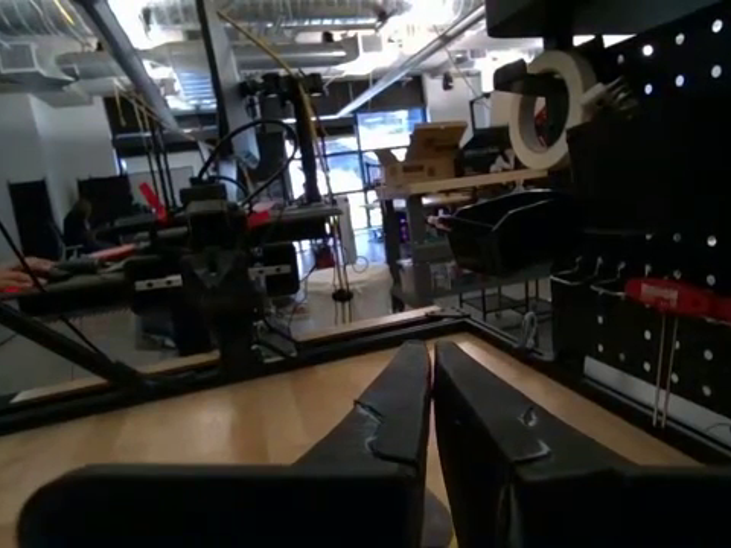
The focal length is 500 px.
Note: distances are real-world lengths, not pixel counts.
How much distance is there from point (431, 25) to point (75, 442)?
5646 millimetres

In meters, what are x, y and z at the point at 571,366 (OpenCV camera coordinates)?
(0.245, 0.109, 0.579)

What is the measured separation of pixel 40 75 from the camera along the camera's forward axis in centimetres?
503.6

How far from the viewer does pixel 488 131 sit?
251.4cm

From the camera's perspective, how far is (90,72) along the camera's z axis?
203.61 inches

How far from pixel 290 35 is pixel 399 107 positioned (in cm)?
143.1

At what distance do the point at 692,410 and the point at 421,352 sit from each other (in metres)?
0.435

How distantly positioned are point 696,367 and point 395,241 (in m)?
2.355

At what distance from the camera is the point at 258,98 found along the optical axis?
1398mm

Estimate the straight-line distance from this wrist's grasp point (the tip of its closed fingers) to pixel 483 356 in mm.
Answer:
614

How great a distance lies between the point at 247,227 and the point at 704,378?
0.496m

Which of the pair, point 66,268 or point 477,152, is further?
point 477,152

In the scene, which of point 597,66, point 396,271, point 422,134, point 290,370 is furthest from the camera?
point 396,271

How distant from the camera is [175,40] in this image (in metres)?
5.363

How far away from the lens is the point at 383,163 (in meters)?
2.457

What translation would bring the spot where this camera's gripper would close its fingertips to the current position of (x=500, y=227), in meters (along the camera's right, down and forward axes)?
(0.101, -0.059, 0.312)

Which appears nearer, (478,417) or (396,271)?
(478,417)

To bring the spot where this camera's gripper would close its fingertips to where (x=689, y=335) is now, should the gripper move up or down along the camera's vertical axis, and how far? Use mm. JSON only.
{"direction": "down", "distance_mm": 34}

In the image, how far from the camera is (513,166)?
2527 mm

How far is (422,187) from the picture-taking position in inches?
93.22

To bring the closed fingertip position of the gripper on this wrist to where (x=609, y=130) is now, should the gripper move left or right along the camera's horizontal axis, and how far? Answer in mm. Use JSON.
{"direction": "right", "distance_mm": 180}

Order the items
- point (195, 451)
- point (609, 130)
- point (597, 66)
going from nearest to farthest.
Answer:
point (609, 130) → point (597, 66) → point (195, 451)

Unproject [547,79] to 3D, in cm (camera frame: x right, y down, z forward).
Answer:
(17.9, -19.1, 48.1)

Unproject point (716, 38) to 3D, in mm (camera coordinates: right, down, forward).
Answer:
(260, -174, 355)

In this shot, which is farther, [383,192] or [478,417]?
[383,192]

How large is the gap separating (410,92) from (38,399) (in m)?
5.691

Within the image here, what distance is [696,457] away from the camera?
0.400 meters
